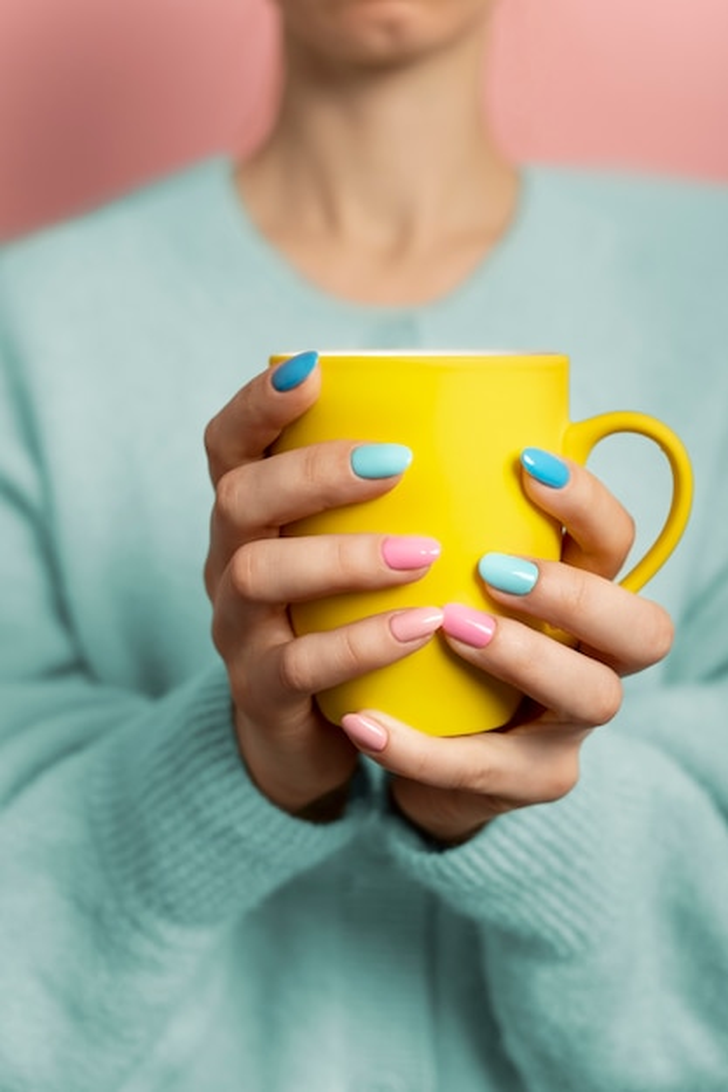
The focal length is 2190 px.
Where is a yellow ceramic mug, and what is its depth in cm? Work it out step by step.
Position in the image: (456, 505)
Endpoints: (400, 717), (494, 354)
Size in pixels = √((494 − 400)² + (717 − 354)²) = 375 px
True size ≈ 10.5 cm
Distance = focal length × true size / size in pixels = 2190 × 10.5 / 375 = 61.3 cm
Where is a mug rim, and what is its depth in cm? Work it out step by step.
Position in the image: (428, 353)
Endpoints: (271, 356), (564, 353)
Size in pixels = √((564 − 271)² + (356 − 353)²) = 293 px
True size ≈ 8.4 cm
Distance = focal length × true size / size in pixels = 2190 × 8.4 / 293 = 62.8 cm
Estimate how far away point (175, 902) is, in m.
0.757
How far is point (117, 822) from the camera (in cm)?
78.5
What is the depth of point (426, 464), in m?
0.607
